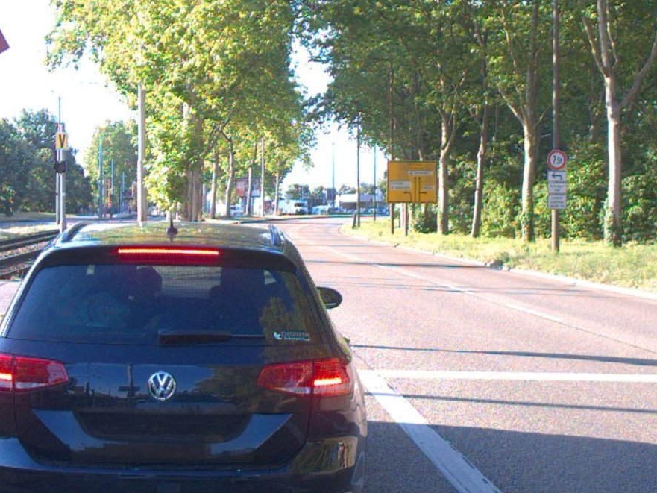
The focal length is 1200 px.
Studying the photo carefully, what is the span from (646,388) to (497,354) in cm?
267

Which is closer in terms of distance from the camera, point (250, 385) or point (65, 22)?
point (250, 385)

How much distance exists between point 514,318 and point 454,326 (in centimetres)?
180

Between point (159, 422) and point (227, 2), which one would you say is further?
point (227, 2)

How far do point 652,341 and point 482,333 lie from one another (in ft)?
6.87

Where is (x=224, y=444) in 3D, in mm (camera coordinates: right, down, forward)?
(-405, 737, 4707)

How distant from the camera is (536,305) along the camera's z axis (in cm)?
2159

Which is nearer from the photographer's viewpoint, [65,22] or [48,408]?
[48,408]

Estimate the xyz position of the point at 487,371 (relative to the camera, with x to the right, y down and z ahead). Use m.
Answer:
(1.54, 1.17, 12.03)

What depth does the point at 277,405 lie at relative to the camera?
4795mm

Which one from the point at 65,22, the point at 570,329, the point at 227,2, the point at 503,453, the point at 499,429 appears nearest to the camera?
the point at 503,453

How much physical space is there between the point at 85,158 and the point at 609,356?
1638 cm

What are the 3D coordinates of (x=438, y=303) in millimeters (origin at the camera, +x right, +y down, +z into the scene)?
(1935, 951, 21598)

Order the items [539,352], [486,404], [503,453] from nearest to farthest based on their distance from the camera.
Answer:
[503,453]
[486,404]
[539,352]

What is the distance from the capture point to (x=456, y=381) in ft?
37.3

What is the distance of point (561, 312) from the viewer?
20.0 meters

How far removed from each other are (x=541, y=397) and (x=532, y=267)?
24893mm

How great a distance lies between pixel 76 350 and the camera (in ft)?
15.5

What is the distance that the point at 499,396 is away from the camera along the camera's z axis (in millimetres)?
10382

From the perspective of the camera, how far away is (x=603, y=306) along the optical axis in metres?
21.5

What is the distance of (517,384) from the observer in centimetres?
1123

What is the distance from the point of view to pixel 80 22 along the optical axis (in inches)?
2434

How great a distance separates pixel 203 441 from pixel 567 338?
1139 centimetres
